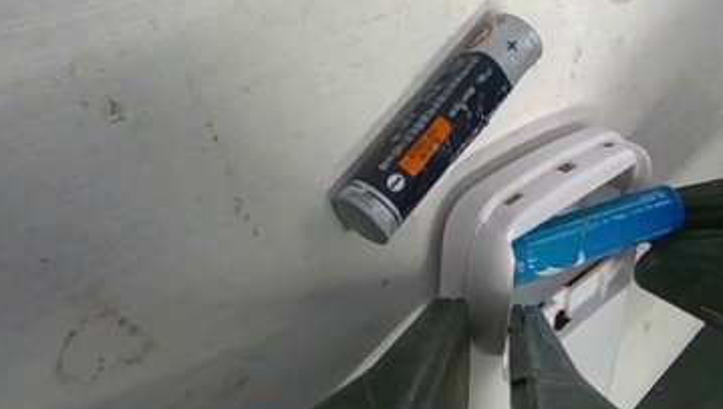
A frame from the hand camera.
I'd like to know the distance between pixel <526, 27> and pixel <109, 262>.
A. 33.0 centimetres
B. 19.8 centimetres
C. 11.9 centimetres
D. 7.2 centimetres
D
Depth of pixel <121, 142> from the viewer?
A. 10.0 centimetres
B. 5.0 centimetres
A
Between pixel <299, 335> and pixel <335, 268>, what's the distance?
1.1 centimetres
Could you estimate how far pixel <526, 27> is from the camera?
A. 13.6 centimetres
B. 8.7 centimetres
A
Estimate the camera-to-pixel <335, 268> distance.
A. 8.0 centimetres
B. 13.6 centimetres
B
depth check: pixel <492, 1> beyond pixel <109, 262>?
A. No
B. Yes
B
